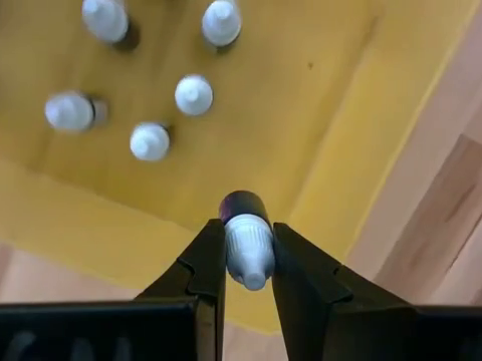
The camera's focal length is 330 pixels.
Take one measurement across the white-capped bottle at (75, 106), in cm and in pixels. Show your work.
Physical size ≈ 2.0 cm
Opposite edges: (75, 91), (75, 131)
Apparent size = 131 - 91 = 40 px
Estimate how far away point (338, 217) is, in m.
0.205
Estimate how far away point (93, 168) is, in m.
0.193
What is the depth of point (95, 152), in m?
0.191
